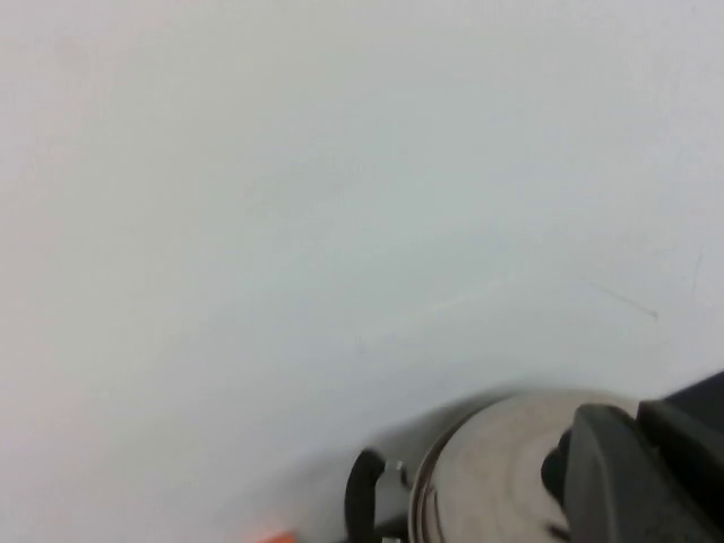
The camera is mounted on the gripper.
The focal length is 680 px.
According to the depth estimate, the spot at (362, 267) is 462 mm from the camera.
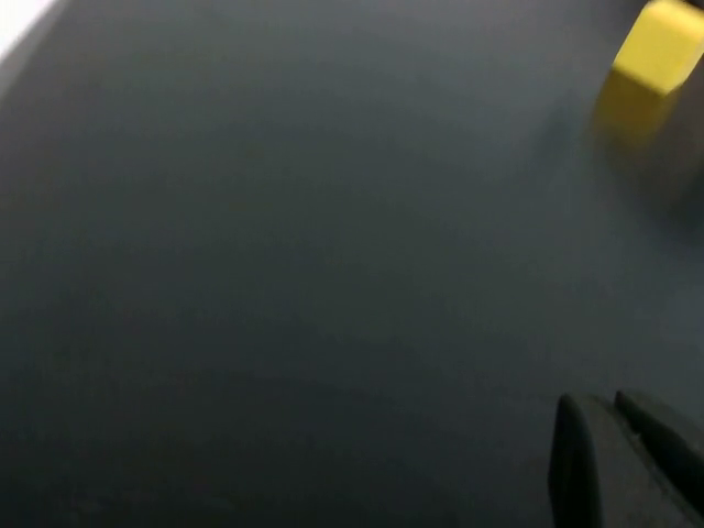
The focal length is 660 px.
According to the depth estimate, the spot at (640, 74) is 384 mm from the camera.
